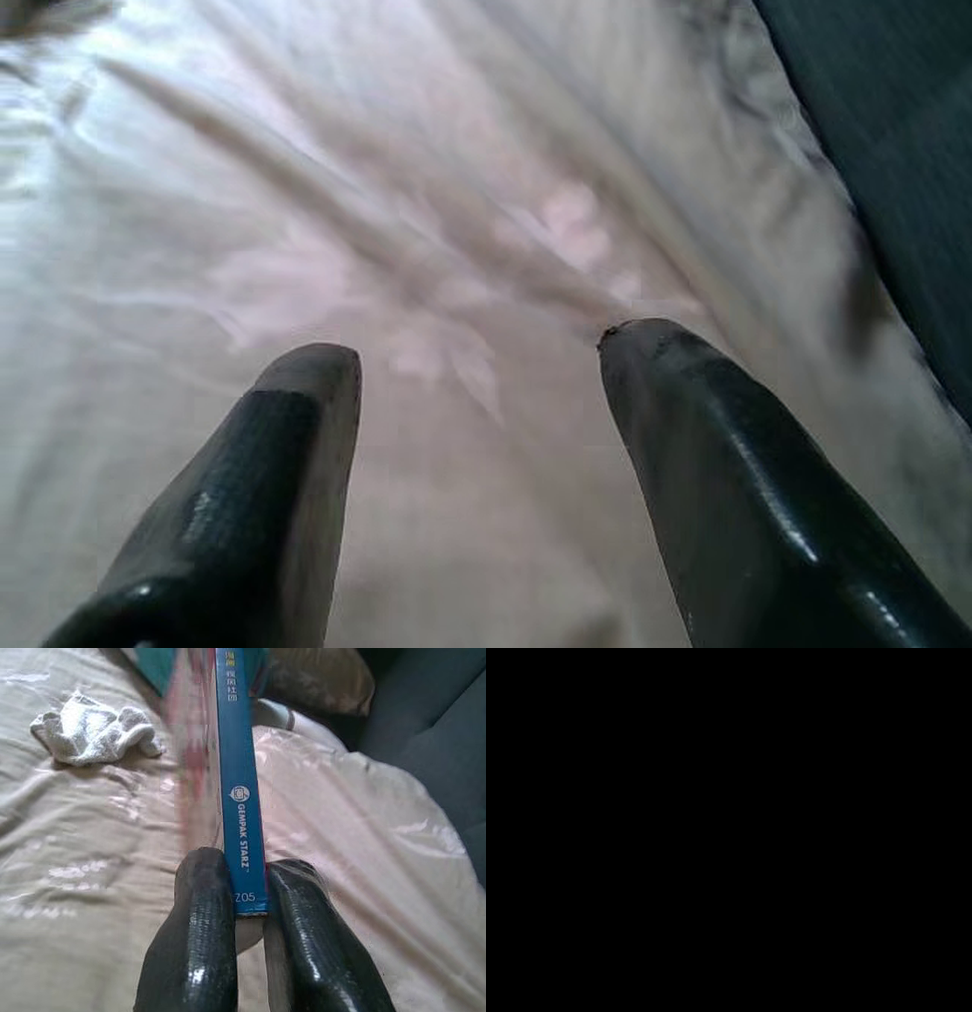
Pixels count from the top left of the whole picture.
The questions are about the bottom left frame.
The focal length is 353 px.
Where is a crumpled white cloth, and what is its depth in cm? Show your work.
Pixel: (94, 731)
Opposite edges: (32, 733), (149, 719)
Apparent size = √((149 - 32)² + (733 - 719)²) = 118 px
Actual size ≈ 17.8 cm
Distance = focal length × actual size / apparent size = 353 × 17.8 / 118 = 53.2 cm
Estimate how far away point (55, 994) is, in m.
0.315
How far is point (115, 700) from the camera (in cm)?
63.3
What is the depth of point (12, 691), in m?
0.544
